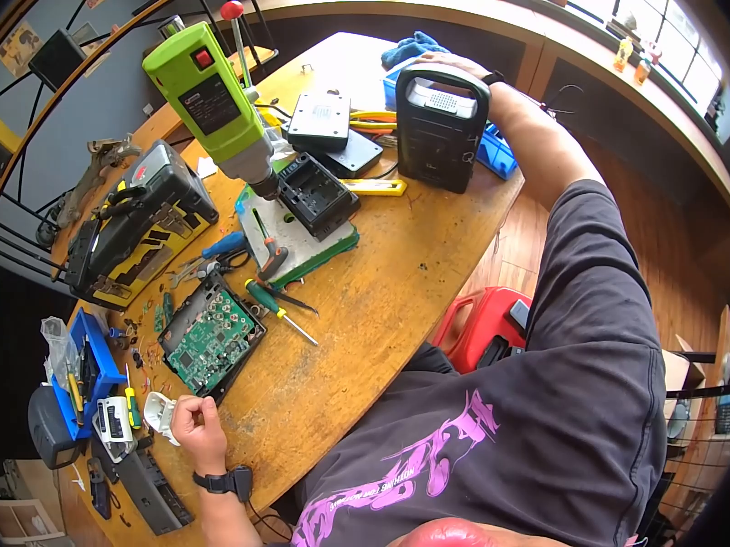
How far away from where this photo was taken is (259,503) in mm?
350

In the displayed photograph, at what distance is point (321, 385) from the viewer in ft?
1.38

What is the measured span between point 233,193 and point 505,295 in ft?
2.41

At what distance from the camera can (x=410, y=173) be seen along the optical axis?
495mm

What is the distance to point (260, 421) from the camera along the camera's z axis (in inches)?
15.91

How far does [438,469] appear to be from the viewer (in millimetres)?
233

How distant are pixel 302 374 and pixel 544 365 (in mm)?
354

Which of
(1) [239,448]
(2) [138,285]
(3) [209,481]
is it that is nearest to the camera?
(3) [209,481]

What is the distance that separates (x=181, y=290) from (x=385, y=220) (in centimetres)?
43.6

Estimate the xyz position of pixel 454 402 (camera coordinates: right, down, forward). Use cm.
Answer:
(13.4, 18.7, 36.5)

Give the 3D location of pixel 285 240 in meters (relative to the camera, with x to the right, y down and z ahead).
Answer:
(-0.135, -0.057, 0.465)

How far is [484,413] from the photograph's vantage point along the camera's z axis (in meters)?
0.26

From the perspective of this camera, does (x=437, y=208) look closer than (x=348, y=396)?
No

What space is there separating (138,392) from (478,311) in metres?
0.89

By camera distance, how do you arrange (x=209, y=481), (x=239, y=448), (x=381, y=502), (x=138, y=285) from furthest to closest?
(x=138, y=285) > (x=239, y=448) > (x=209, y=481) > (x=381, y=502)

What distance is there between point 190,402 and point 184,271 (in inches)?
11.41

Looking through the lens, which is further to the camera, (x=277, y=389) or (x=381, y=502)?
(x=277, y=389)

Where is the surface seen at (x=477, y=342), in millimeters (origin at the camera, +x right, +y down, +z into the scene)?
(293, 176, 671)

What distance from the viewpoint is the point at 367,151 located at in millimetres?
495

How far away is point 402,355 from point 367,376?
2.51 inches

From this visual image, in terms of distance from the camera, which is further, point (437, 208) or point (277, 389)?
point (437, 208)

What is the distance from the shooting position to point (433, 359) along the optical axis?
590 millimetres

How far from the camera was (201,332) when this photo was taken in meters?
0.41
